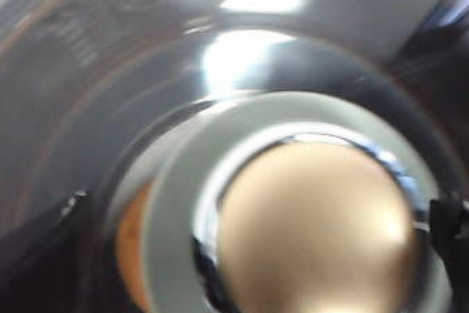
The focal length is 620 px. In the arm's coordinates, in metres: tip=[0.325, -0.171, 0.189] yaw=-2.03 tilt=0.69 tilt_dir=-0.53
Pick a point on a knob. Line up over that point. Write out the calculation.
Knob: at (313, 243)
Where the gripper would land: (265, 207)
Offset right in the image: about 0.008 m
Offset up in the image: about -0.009 m
Image right, in the arm's axes = (cos(yaw), sin(yaw)) = (cos(-2.03), sin(-2.03)) = (-0.443, -0.896)
Image up, in the arm's axes = (-sin(yaw), cos(yaw)) = (0.896, -0.443)
Move = offset right * image right + offset up * image up = 0.008 * (-0.443, -0.896) + (-0.009) * (0.896, -0.443) = (-0.012, -0.003) m
Goal = tip + move = (0.325, -0.171) + (-0.012, -0.003) = (0.313, -0.174) m
Length of the move = sqrt((-0.012)^2 + (-0.003)^2) = 0.012 m
Lined up before moving (within 0.02 m)? 0.012 < 0.02, so yes
